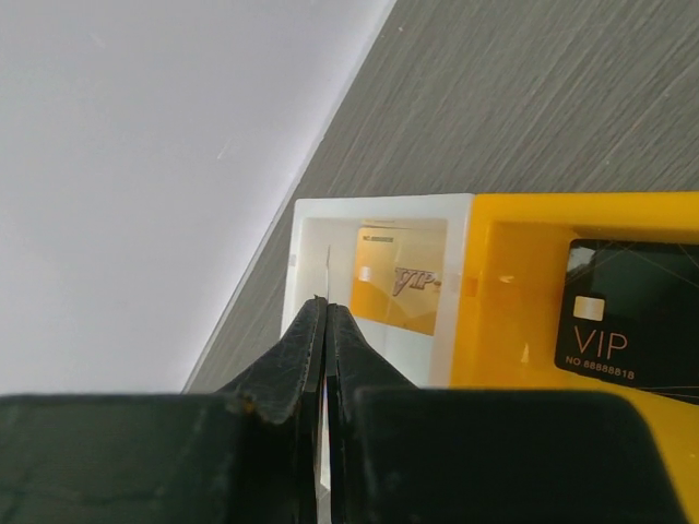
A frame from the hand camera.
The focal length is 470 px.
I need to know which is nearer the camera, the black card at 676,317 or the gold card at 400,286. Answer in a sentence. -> Between the black card at 676,317 and the gold card at 400,286, the one closer to the camera is the black card.
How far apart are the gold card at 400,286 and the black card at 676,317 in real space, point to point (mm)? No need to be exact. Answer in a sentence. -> The black card at 676,317 lies at a distance from the gold card at 400,286 of about 128 mm.
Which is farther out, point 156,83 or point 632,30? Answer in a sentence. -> Given point 156,83 and point 632,30, the farther one from the lens is point 156,83.
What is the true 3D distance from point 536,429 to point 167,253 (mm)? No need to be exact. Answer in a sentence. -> The distance separating point 536,429 and point 167,253 is roughly 448 mm.
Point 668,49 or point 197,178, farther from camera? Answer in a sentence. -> Between point 668,49 and point 197,178, the one lying at greater depth is point 197,178.
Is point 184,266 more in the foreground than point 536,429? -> No
